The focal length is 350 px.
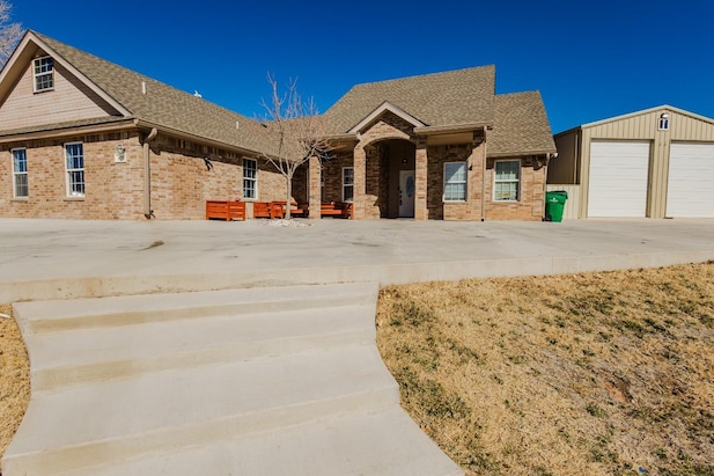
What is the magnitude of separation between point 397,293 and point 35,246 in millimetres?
6315

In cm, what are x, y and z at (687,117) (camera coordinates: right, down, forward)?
(1490, -543, 1565)

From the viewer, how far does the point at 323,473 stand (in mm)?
1983

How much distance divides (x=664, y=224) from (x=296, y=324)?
15185 mm

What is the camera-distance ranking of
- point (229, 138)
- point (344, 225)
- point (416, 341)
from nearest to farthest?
point (416, 341) < point (344, 225) < point (229, 138)

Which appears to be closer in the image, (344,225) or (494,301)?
(494,301)

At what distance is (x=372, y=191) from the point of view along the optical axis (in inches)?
643

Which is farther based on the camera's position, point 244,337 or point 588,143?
point 588,143

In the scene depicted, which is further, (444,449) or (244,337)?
(244,337)

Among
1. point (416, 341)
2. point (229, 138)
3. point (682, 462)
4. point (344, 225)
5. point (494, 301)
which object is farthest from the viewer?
point (229, 138)

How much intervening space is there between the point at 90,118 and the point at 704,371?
657 inches

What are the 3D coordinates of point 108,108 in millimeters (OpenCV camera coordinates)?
(-8748, -4560, 12032)

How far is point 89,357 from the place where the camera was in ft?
8.21

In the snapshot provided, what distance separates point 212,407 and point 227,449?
0.91 feet

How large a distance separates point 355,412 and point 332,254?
2.93 metres

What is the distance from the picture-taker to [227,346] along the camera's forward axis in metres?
2.73

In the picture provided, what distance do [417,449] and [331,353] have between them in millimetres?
1034

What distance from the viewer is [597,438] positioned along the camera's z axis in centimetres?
251

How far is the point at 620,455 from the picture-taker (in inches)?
93.8

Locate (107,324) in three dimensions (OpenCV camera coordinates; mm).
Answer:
(-2115, 733, 2915)

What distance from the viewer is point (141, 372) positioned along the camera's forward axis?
2.53m

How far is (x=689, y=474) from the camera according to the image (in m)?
2.27

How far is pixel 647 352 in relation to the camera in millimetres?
3416
